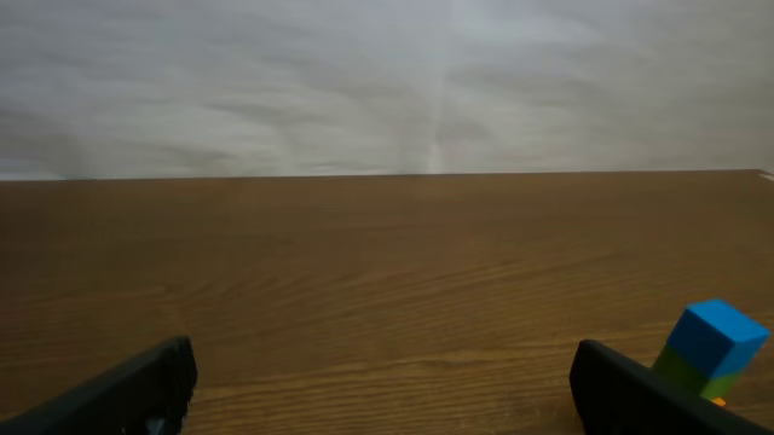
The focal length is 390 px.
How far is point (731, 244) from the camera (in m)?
0.549
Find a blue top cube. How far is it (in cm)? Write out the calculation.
Location: (715, 343)
Opposite edges: (697, 368), (736, 309)
Size in pixels = sqrt((736 - 697)^2 + (368 - 309)^2) = 71 px
True size ≈ 4.1 cm
Distance = focal length * true size / size in pixels = 390 * 4.1 / 71 = 22.5 cm
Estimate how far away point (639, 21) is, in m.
0.630
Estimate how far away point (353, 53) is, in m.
0.567
